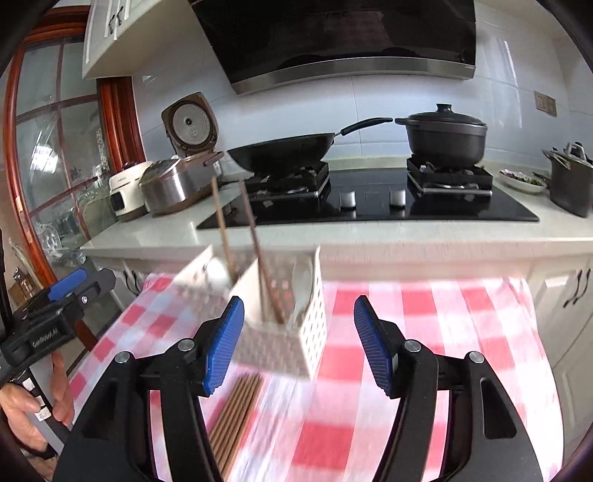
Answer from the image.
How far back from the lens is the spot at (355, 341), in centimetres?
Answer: 29.3 cm
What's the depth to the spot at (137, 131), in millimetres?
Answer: 974 mm
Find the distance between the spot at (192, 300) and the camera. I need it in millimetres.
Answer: 233 mm
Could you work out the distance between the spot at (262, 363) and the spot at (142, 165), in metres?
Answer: 0.967 m
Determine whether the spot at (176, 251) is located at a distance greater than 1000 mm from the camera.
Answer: No
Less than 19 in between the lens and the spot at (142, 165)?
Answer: No
